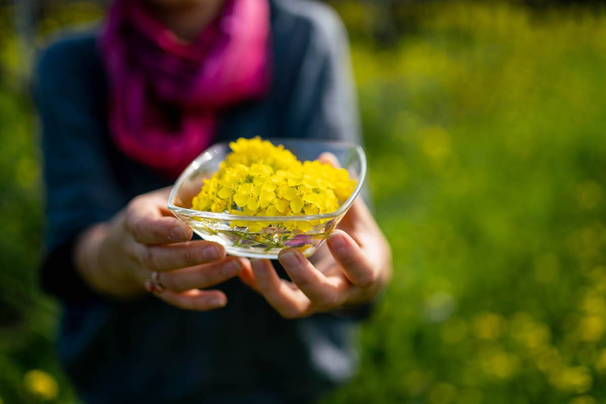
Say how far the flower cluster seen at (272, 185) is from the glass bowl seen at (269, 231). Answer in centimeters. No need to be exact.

3 centimeters.

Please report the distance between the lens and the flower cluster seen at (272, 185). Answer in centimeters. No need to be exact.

59 centimeters.

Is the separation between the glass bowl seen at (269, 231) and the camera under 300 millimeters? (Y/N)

N.

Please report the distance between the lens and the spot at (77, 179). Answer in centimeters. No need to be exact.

84 centimeters.

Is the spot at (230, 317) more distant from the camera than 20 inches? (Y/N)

Y.

